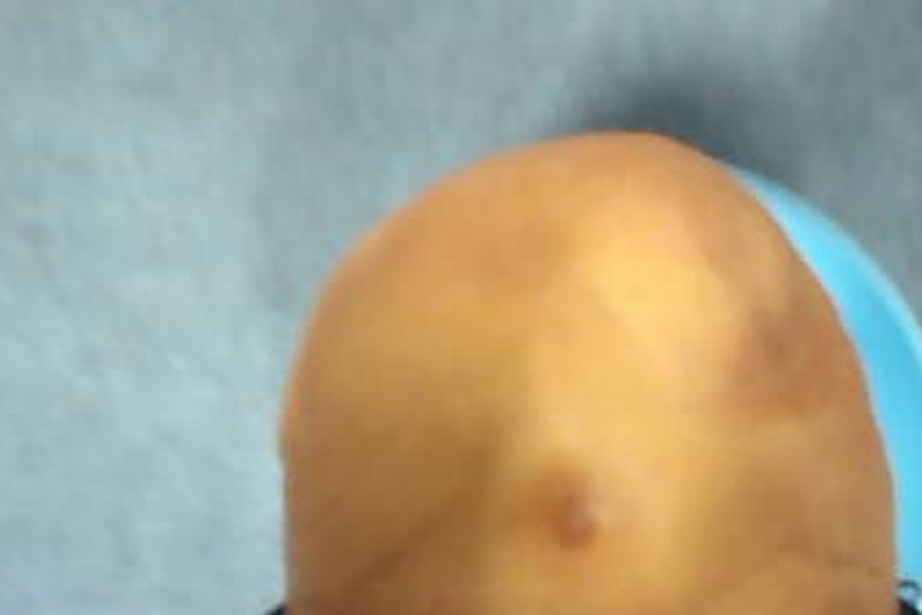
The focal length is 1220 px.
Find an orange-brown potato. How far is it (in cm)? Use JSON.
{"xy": [591, 540], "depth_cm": 9.2}
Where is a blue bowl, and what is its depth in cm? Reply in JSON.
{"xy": [912, 404], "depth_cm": 22.2}
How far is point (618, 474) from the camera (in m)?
0.093
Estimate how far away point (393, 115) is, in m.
0.277
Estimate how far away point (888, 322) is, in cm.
21.8
